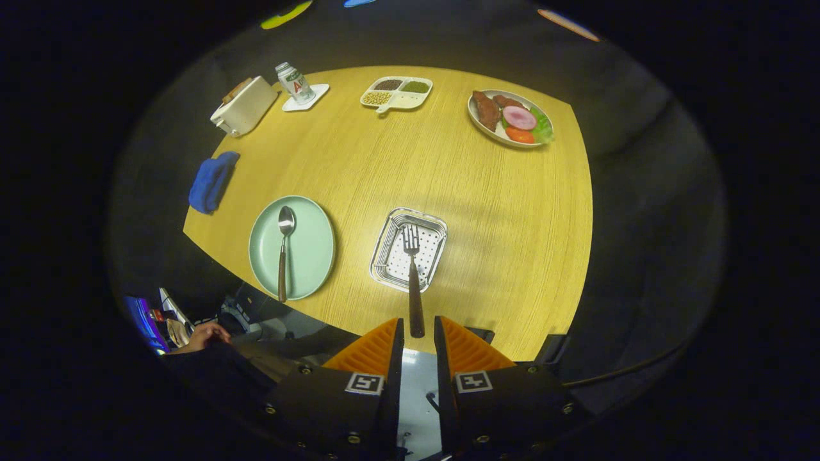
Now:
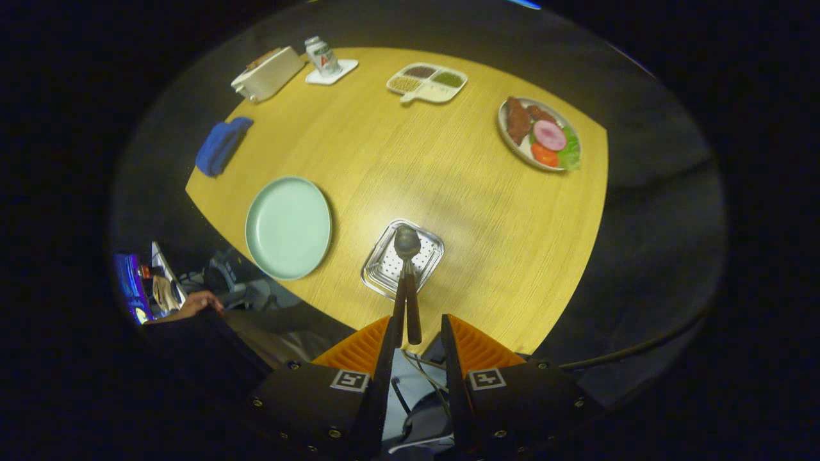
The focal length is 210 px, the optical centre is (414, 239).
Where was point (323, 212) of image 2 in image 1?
[323, 224]
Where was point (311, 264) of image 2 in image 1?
[319, 278]
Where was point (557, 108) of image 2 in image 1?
[519, 94]
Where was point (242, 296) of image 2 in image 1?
[259, 337]
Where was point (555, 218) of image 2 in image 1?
[548, 191]
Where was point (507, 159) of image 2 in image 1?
[487, 145]
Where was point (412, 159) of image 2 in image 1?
[398, 162]
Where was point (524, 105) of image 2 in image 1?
[489, 96]
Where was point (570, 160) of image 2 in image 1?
[544, 135]
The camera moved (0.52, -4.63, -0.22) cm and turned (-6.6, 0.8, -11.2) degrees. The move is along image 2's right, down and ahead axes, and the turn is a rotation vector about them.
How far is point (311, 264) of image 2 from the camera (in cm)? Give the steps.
Match in image 1: (319, 278)
Lens distortion: too large to triangulate
Estimated depth ≈ 33.6 cm
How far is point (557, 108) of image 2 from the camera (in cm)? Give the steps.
Match in image 1: (519, 94)
Lens distortion: too large to triangulate
Estimated depth ≈ 33.3 cm
